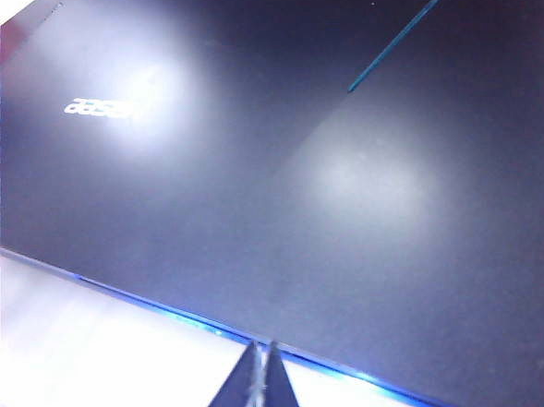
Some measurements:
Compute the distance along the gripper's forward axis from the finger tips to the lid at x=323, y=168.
Approximately 55 millimetres
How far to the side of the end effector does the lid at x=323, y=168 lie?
15 millimetres right
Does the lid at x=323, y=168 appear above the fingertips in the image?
Yes
